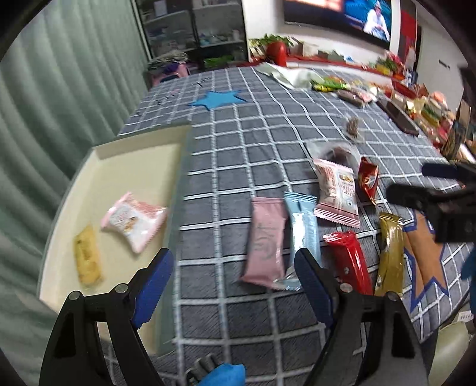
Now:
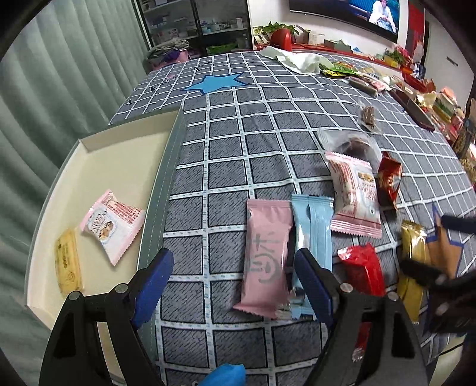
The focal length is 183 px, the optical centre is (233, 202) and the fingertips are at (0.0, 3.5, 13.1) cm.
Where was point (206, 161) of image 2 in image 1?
[214, 168]
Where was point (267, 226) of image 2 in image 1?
[266, 217]
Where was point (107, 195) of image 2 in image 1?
[128, 195]
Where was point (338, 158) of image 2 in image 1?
[324, 163]
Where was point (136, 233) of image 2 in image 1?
[158, 226]
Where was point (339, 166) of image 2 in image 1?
[323, 169]
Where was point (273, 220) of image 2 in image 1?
[271, 212]
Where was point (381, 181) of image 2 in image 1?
[360, 181]
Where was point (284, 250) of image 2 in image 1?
[281, 235]
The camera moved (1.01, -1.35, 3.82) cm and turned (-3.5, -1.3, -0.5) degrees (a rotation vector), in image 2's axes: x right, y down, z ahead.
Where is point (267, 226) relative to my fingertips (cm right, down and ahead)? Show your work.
In image 1: (266, 217)
Lens distortion: small
Without the rotation = (266, 217) rotated by (3.5, 1.3, 0.5) degrees = (270, 206)
Disparity in y = 206 - 226 = -20 px
Pixels from centre = 206 - 202 = 4 px
Depth = (focal length * move down - pixels from centre * move ahead) / disparity = (183 * (-1.35) - 4 * 3.82) / (-20) = (-247.05 - 15.28) / (-20) = -262.33 / (-20) = 13.1 cm
Right of the camera = (x - centre x) * depth / focal length = (267 - 233) * 13.1 / 183 = 2.4 cm
Down from the camera = (y - centre y) * depth / focal length = (226 - 202) * 13.1 / 183 = 1.7 cm
Offset = (right, down, depth) - fingertips = (2.4, 1.7, 13.1) - (0.0, 3.5, 13.1) = (2.4, -1.8, 0.0) cm
Would the fingertips close on that exact spot? maybe
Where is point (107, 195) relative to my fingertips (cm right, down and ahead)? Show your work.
In image 1: (128, 195)
Lens distortion: too large to triangulate
Depth ≈ 16.3 cm
Right of the camera ≈ -13.5 cm
Down from the camera ≈ -0.8 cm
Offset = (right, down, depth) - fingertips = (-13.5, -0.8, 16.3) - (0.0, 3.5, 13.1) = (-13.5, -4.3, 3.2) cm
Would the fingertips close on that exact spot? no
